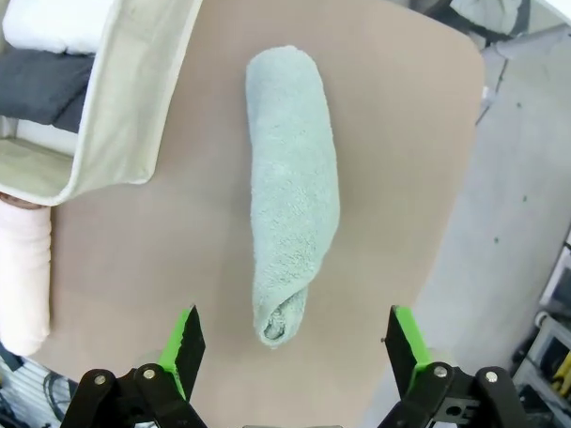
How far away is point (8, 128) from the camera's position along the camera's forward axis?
12.38 inches

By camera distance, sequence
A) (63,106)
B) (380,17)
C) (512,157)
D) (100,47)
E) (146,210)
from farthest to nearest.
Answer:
(512,157) > (146,210) > (380,17) > (63,106) > (100,47)

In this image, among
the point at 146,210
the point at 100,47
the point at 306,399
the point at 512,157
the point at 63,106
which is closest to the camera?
the point at 100,47

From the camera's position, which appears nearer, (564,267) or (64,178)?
(64,178)

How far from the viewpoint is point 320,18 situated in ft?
1.026

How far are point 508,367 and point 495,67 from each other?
60.41 inches

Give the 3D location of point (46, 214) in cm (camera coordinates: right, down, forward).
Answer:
(-28.1, -0.1, 33.4)

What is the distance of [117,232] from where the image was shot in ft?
1.190

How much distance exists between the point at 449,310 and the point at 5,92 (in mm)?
1627

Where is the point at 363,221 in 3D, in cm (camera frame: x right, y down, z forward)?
(8.4, 0.8, 35.8)

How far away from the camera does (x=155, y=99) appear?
0.292 meters

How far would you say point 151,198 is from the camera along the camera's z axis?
354 mm

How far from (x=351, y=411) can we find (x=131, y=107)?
1.493ft

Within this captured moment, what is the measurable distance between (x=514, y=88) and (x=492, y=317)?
1.067m

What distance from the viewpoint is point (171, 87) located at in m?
0.317

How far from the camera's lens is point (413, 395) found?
0.284 ft

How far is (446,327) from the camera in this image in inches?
55.05

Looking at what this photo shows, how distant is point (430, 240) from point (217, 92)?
0.923 feet

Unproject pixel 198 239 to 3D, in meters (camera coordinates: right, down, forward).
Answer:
(-0.095, 0.028, 0.364)

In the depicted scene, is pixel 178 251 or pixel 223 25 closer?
pixel 223 25

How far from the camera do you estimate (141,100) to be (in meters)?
0.265

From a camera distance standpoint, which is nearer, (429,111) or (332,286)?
(429,111)

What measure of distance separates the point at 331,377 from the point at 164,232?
0.273m
